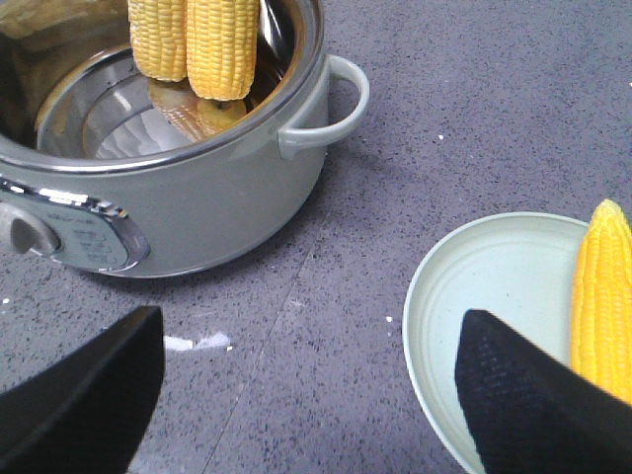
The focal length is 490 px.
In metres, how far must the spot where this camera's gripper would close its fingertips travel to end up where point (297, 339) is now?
0.21

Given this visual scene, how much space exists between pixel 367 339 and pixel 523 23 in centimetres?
39.0

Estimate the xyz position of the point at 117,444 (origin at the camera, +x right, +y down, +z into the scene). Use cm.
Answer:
(-3.8, 4.3, 9.4)

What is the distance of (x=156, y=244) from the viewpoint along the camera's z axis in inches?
11.64

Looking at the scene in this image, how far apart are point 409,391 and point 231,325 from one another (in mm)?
122

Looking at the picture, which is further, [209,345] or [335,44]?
[335,44]

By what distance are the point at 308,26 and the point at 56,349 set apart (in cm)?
26.2

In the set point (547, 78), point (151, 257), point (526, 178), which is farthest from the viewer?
point (547, 78)

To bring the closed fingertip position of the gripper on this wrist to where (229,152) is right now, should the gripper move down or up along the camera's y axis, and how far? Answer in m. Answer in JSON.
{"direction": "up", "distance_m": 0.067}

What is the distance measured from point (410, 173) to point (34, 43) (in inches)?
11.84

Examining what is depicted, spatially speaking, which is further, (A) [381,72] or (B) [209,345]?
(A) [381,72]

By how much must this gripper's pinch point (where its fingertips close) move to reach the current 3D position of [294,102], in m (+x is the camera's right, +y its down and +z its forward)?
(-0.014, -0.099, 0.167)

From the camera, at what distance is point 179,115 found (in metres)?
0.40

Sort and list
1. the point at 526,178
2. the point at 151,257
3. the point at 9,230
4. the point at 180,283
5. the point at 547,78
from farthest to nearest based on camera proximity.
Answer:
the point at 547,78, the point at 526,178, the point at 180,283, the point at 151,257, the point at 9,230

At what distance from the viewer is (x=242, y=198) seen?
0.986 feet

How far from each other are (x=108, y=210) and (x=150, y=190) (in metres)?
0.02

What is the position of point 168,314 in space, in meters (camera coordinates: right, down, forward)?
(-0.102, 0.065, 0.332)

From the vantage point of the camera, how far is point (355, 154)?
0.41 m

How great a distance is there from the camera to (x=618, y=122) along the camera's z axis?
1.441 ft

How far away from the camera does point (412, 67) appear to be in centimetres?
48.0

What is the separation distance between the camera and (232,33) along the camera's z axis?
1.137 ft

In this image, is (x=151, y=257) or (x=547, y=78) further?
(x=547, y=78)

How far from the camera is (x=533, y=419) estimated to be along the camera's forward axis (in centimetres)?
8.7

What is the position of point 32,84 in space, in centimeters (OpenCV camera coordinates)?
(-21.1, -10.0, 36.3)

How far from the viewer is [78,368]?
0.282 ft

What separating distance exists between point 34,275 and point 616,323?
38.2cm

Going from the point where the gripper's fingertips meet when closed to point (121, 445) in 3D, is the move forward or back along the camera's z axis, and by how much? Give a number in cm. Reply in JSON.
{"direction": "back", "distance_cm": 2.5}
